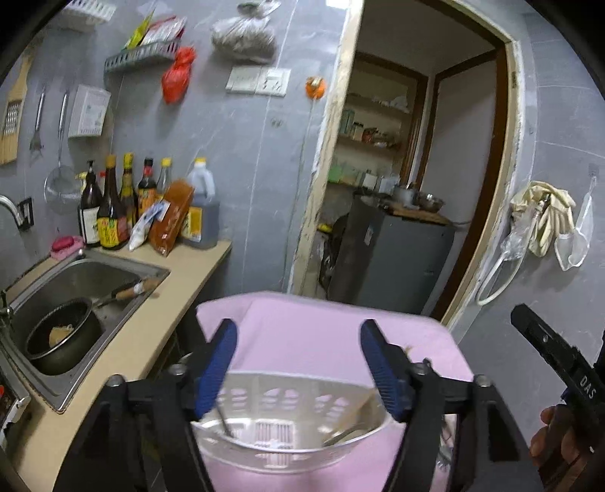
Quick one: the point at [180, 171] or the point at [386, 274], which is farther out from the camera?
the point at [386, 274]

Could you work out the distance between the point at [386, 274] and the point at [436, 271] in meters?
roughly 0.343 m

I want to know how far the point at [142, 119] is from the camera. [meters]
roughly 0.530 m

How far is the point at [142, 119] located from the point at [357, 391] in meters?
roughly 0.897 m

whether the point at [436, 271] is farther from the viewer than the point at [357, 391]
yes

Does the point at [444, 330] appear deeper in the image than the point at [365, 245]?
no

